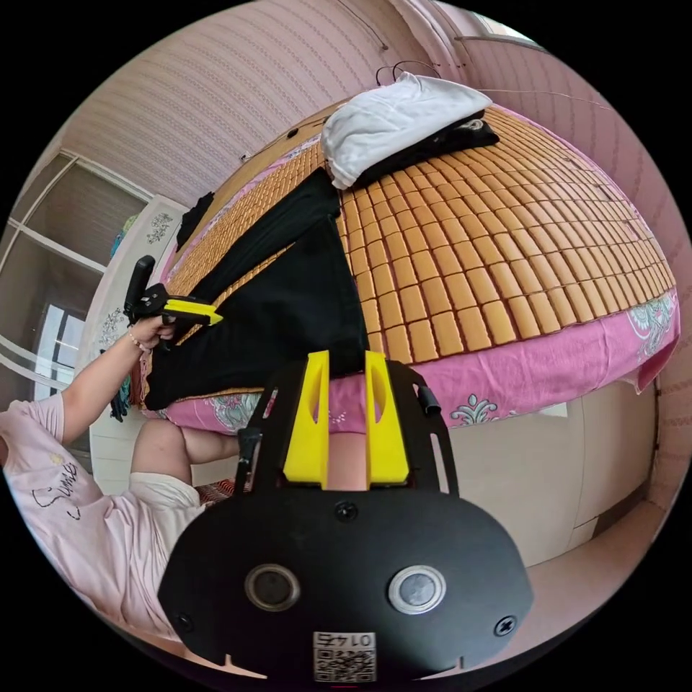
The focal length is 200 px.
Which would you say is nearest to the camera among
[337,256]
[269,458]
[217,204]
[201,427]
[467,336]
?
[269,458]

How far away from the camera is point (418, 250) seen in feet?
0.595

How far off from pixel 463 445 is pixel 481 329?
47.1 centimetres

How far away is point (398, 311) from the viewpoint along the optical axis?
17.6 cm

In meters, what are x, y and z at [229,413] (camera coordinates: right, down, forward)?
(-0.190, 0.094, 0.284)

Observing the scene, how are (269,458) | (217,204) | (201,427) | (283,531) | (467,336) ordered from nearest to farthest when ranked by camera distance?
(283,531)
(269,458)
(467,336)
(201,427)
(217,204)

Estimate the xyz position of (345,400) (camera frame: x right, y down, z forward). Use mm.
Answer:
(-3, 43, 187)

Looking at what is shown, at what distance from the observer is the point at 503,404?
13.7cm

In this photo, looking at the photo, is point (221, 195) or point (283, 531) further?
point (221, 195)

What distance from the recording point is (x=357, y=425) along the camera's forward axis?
0.188 m

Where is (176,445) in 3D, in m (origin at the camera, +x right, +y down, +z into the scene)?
(-0.503, 0.268, 0.431)

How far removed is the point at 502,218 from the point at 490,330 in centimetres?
13.3

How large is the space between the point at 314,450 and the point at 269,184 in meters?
0.730

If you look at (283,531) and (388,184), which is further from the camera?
(388,184)

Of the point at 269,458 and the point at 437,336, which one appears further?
the point at 437,336

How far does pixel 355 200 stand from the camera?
248mm

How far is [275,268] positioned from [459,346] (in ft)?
0.876

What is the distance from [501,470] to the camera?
0.397 m

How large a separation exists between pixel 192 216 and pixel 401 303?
1.785 m

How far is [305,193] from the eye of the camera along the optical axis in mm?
315

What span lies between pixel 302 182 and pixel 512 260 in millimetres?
431

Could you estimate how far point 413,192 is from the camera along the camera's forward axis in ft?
0.663

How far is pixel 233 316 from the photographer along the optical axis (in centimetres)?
29.3
